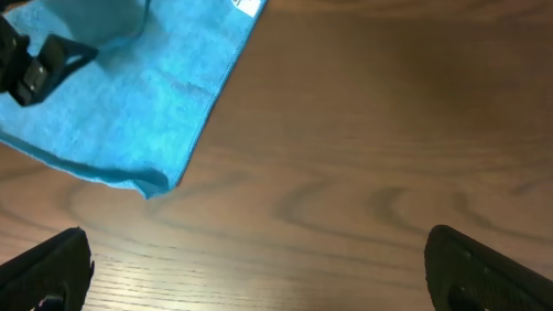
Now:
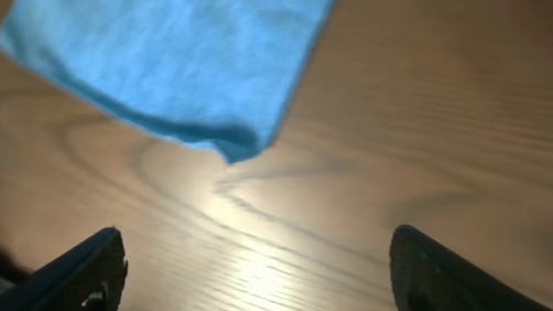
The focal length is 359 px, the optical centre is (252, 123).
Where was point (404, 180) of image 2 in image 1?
[281, 181]
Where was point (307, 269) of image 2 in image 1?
[222, 266]
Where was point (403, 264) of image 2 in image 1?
on the gripper
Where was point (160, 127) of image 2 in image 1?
[86, 171]
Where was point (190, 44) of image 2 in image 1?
[115, 102]
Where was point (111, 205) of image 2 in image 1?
hidden
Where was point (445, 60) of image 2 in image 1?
[295, 98]
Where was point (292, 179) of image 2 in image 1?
[202, 194]
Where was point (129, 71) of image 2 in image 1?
[61, 126]
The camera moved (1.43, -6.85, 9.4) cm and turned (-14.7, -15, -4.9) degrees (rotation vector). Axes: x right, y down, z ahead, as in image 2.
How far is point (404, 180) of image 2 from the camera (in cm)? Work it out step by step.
Match in image 1: (281, 181)
Lens distortion: small
With the camera's turn undone = (281, 181) rotated by (14.7, 15, 4.9) degrees = (378, 95)
Shift in y = 95 - 180 = -85 px
Pixels from centre = 95 - 123 = -28 px
Depth = (focal length * move down - pixels from centre * move ahead) / shift = (359 * (-6.85) - (-28) * 9.4) / (-85) = (-2459.15 - (-263.2)) / (-85) = -2195.95 / (-85) = 25.8 cm
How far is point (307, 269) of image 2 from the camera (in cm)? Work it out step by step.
Match in image 1: (222, 266)
Lens distortion: small
With the camera's turn undone = (222, 266) rotated by (14.7, 15, 4.9) degrees = (308, 169)
Shift in y = 169 - 269 = -100 px
Pixels from centre = 169 - 123 = 46 px
Depth = (focal length * move down - pixels from centre * move ahead) / shift = (359 * (-6.85) - 46 * 9.4) / (-100) = (-2459.15 - 432.4) / (-100) = -2891.55 / (-100) = 28.9 cm
